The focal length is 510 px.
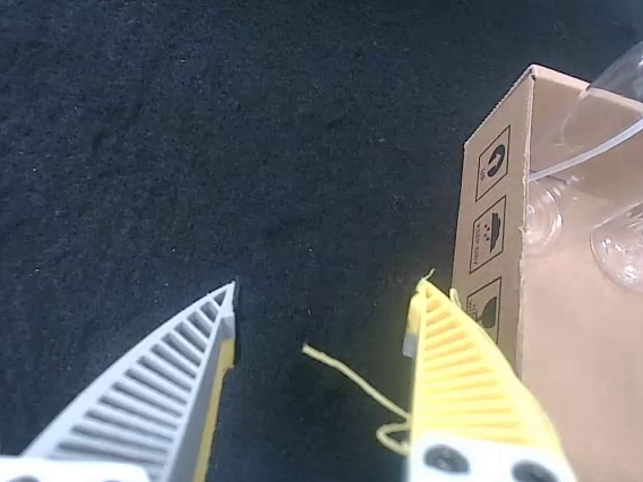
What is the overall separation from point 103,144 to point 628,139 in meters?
0.201

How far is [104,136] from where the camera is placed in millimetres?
198

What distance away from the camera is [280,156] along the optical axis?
8.39 inches

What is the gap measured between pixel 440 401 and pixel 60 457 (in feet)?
0.213

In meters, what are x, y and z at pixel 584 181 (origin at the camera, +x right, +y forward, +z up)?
(0.115, 0.230, 0.026)

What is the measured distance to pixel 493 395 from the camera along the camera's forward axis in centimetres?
9.7

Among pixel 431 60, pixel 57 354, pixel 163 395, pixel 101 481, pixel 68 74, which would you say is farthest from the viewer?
pixel 431 60

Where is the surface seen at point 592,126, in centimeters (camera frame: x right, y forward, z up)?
(10.2, 19.9, 4.3)

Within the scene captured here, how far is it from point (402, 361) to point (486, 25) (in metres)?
0.189

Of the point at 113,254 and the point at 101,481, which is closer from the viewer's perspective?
the point at 101,481

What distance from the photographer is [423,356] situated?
0.371ft

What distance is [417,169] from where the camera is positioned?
227mm

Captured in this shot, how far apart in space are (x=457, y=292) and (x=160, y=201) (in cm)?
11.8

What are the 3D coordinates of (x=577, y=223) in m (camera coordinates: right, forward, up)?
(0.113, 0.234, 0.008)

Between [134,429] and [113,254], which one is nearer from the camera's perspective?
[134,429]

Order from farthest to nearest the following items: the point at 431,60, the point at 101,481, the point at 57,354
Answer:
the point at 431,60
the point at 57,354
the point at 101,481

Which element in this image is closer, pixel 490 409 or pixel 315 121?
pixel 490 409

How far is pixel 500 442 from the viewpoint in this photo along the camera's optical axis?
86 mm

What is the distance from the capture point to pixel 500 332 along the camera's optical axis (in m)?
0.159

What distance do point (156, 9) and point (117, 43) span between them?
0.088 feet

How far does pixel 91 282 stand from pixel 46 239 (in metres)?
0.023

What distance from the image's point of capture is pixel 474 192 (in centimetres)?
21.2

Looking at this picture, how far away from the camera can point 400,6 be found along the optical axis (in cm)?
26.6
